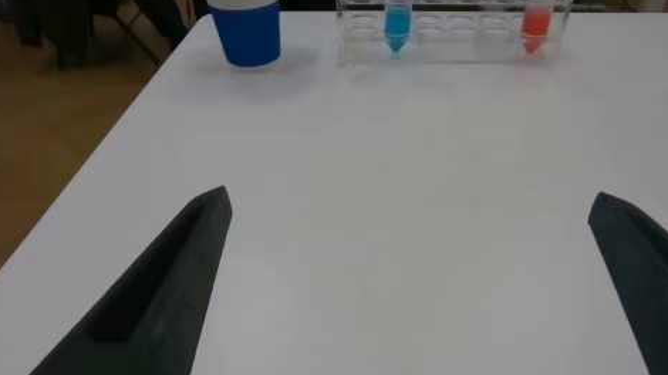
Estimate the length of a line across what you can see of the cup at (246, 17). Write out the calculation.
Physical span ≈ 6.2 cm
Endpoints: (213, 19), (277, 16)
Span in the image = sqrt((277 - 213)^2 + (19 - 16)^2) = 64 px
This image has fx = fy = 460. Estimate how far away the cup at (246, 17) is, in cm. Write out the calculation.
Distance from the camera = focal length * physical span / span in the image = 460 * 6.2 / 64 = 44.6 cm
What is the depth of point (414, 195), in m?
0.342
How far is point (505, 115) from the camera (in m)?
0.424
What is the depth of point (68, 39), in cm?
196.3
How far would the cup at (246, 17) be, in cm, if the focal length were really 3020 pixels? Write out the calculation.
Distance from the camera = focal length * physical span / span in the image = 3020 * 6.2 / 64 = 292.6 cm
